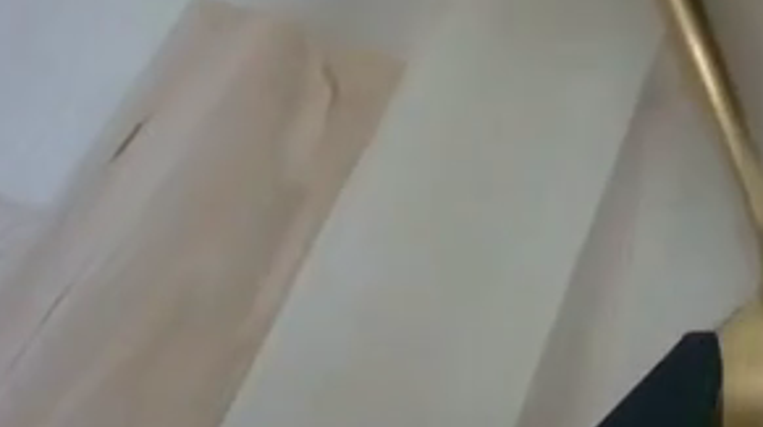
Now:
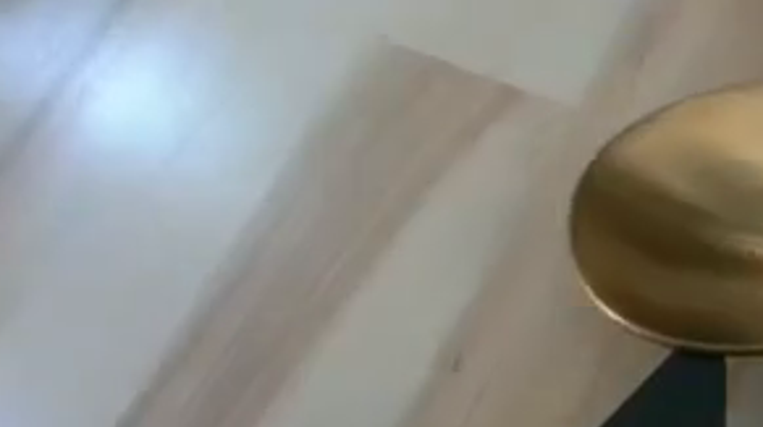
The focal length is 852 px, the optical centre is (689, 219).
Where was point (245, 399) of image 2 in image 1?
out of view
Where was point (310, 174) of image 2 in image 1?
out of view
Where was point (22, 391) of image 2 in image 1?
out of view
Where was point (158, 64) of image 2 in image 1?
out of view
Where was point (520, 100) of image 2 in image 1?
out of view
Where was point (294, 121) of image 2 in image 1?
out of view
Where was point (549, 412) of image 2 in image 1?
out of view
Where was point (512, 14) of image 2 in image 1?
out of view
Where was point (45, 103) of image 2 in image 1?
out of view
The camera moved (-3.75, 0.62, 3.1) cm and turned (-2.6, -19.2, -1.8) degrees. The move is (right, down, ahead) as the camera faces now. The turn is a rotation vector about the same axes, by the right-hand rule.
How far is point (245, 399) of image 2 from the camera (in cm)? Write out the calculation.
In image 1: out of view, so can't triangulate
Depth by eye ≈ 13.1 cm
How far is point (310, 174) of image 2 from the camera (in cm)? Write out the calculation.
In image 1: out of view, so can't triangulate
Depth by eye ≈ 14.3 cm
